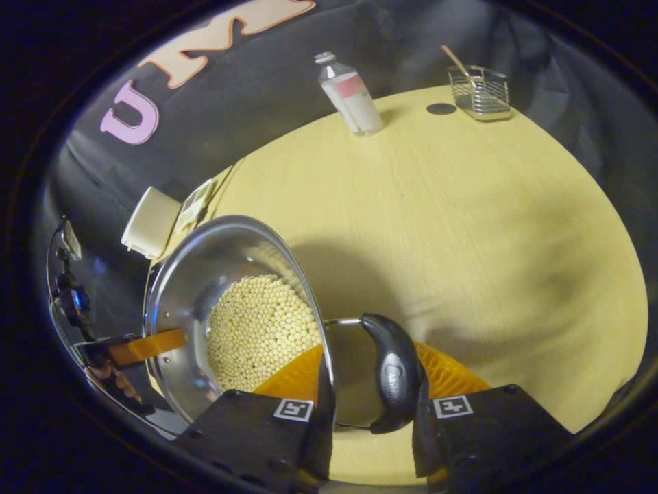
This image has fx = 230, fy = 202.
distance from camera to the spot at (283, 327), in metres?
0.195 m
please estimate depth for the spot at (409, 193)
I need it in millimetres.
240 mm
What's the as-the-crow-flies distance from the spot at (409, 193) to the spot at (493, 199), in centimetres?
9.9 cm
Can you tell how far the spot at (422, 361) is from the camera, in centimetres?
9.8 cm
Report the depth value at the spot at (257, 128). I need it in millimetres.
473 mm
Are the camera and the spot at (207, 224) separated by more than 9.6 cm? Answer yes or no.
yes
